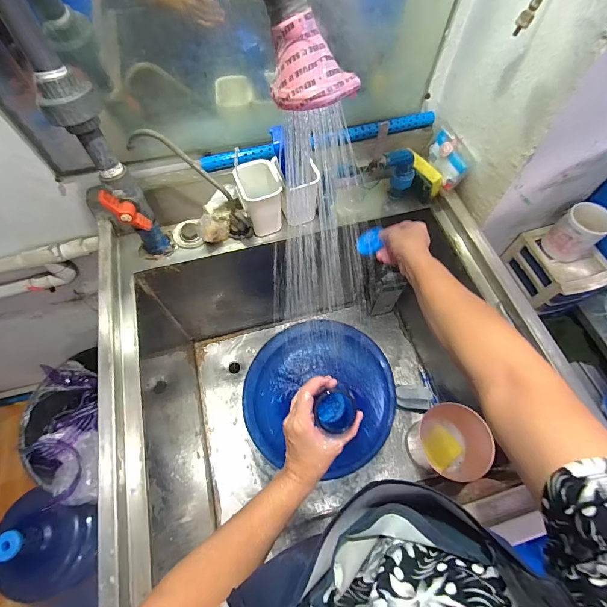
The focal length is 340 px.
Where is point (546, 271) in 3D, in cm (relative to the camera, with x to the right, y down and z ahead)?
(53.3, -6.9, 74.3)

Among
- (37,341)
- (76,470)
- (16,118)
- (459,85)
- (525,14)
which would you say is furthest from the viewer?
(37,341)

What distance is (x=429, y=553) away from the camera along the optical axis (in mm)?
274

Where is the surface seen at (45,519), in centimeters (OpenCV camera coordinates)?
(-67.7, 56.7, 88.9)

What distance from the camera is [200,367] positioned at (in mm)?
973

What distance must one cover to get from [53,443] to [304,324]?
27.04 inches

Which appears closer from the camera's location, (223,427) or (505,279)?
(505,279)

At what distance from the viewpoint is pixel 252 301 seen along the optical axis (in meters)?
1.028

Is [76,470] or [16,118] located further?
[76,470]

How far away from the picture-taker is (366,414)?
51.7 cm

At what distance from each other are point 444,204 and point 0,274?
111.6 centimetres

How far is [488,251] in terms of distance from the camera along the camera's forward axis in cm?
63.6

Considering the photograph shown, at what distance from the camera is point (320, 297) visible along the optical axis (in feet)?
3.390

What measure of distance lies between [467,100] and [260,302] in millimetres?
701

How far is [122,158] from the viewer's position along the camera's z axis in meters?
0.624

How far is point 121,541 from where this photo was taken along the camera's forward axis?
44.9cm

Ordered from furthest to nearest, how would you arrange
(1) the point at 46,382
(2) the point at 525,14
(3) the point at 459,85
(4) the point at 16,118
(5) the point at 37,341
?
(5) the point at 37,341 > (1) the point at 46,382 > (3) the point at 459,85 > (4) the point at 16,118 > (2) the point at 525,14

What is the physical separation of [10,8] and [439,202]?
0.710 metres

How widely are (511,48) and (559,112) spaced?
0.441 ft

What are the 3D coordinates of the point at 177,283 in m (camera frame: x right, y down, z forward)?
(-0.429, -0.067, 1.158)

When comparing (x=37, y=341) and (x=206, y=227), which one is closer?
(x=206, y=227)

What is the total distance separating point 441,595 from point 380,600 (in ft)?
0.137

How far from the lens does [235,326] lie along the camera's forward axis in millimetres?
1036
